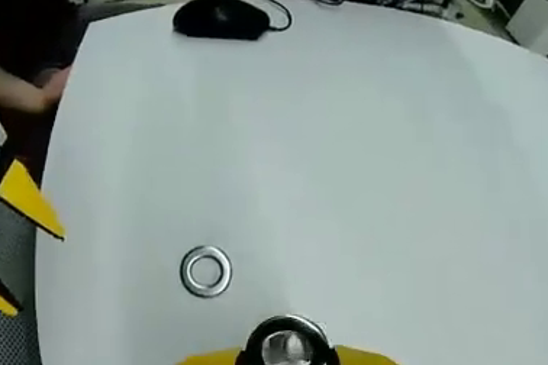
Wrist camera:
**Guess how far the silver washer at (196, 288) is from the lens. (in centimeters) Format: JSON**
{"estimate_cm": 20.2}

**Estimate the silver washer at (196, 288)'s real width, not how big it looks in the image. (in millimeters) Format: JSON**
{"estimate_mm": 36}

